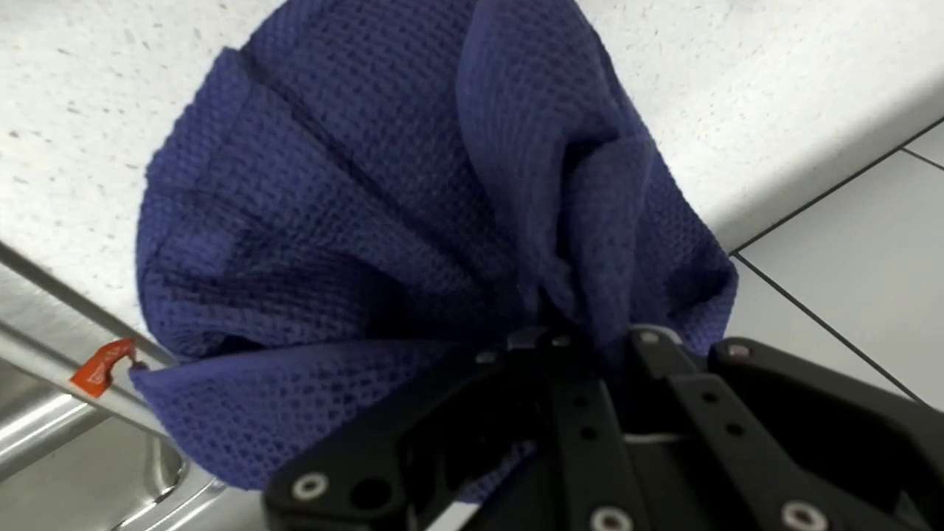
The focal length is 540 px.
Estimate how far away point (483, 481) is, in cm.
12.3
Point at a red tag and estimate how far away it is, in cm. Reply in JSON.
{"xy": [93, 375], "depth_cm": 25.5}
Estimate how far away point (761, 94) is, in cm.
39.9
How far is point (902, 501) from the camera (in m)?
0.093
